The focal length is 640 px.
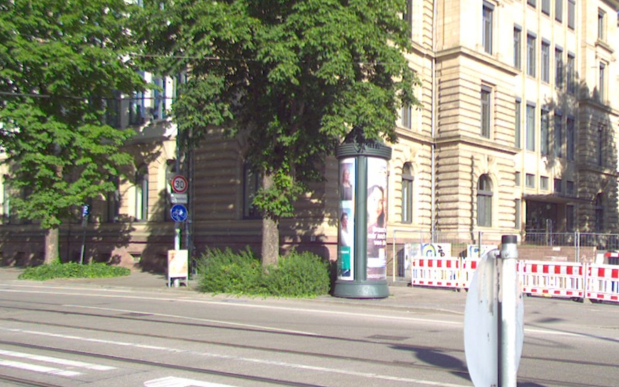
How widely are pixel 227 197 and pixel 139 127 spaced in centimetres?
742

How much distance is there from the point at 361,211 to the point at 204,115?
5.53 meters

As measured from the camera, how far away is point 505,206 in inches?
1365

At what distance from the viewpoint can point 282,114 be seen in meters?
21.0

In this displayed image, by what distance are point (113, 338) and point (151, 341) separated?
26.2 inches

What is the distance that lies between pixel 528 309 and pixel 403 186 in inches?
642

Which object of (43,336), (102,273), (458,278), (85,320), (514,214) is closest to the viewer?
(43,336)

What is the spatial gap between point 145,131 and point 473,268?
19.5 m

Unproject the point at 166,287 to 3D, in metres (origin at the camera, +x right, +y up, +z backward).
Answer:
(-5.11, -3.33, -23.97)

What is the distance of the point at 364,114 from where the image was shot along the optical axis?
58.9 ft

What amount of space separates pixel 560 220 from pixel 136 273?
2631 cm

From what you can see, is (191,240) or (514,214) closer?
(191,240)

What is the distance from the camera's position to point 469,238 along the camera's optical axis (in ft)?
105

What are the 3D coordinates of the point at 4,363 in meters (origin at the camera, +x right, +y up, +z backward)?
(-3.74, -2.05, -8.36)

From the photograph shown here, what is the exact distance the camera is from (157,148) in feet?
107

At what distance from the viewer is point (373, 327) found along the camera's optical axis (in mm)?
12049

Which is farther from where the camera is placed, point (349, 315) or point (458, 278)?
point (458, 278)

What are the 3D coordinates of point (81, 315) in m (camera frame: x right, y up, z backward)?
(-4.82, -2.55, -14.28)

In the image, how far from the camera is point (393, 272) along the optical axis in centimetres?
2709

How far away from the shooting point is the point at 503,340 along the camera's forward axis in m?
9.92

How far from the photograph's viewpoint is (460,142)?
1259 inches

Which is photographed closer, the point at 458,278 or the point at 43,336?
the point at 43,336

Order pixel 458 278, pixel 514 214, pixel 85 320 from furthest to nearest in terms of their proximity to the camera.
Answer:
pixel 514 214, pixel 458 278, pixel 85 320
